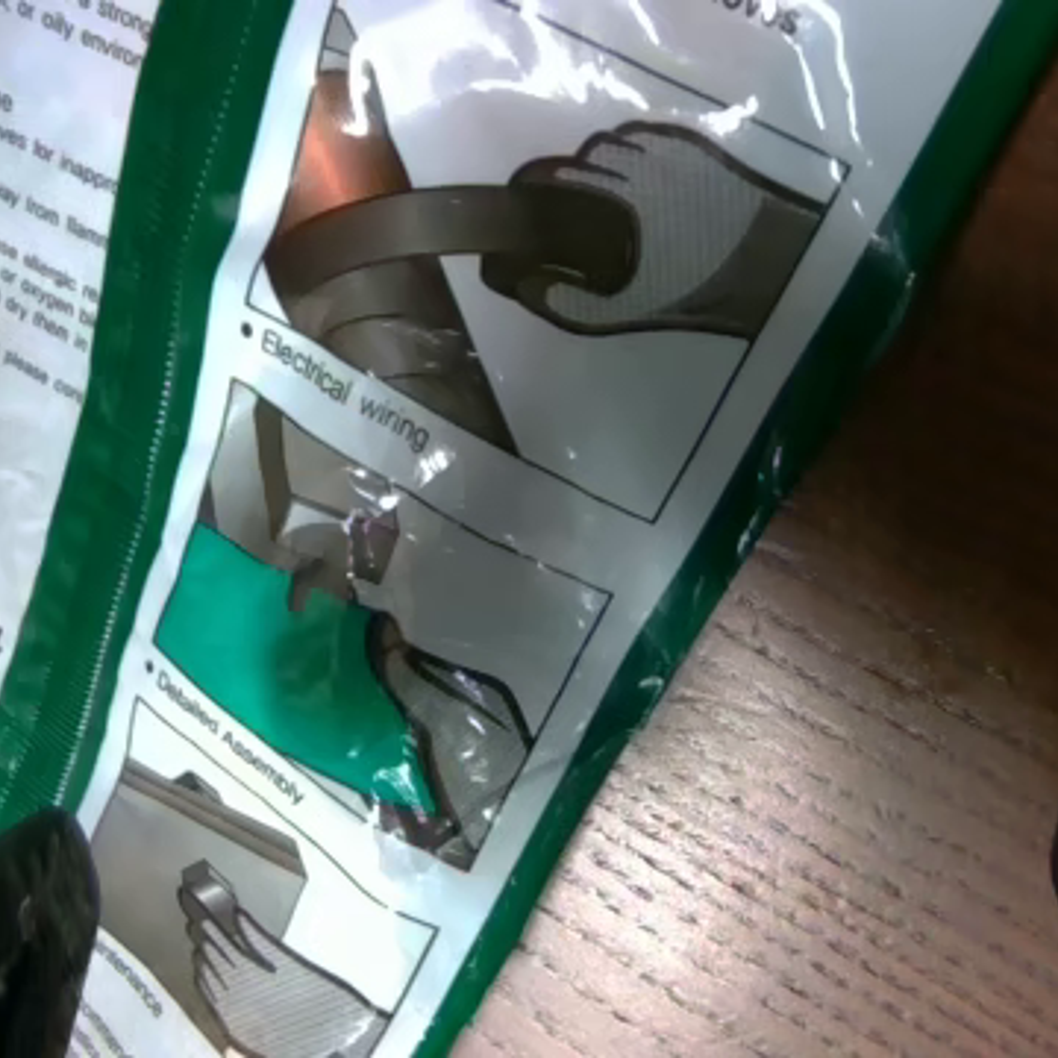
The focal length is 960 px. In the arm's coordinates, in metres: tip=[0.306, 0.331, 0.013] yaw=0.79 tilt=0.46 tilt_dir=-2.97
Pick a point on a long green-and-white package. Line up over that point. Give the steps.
Long green-and-white package: pixel (360, 312)
Going straight down, the gripper lands at: (602, 805)
Error right in the picture ≈ -0.024 m
Error up in the picture ≈ 0.056 m
Picture right, in the arm's axes = (cos(yaw), sin(yaw)) = (cos(0.79), sin(0.79)) = (0.704, 0.710)
Picture up, in the arm's axes = (-sin(yaw), cos(yaw)) = (-0.710, 0.704)
Move = error right × picture right + error up × picture up = -0.024 × (0.704, 0.710) + 0.056 × (-0.710, 0.704) = (-0.057, 0.022) m
Goal = tip + move = (0.306, 0.331) + (-0.057, 0.022) = (0.249, 0.353) m
Length of the move = √((-0.057)² + 0.022²) = 0.061 m
Lined up before moving (within 0.02 m)? 0.061 ≥ 0.02, so no
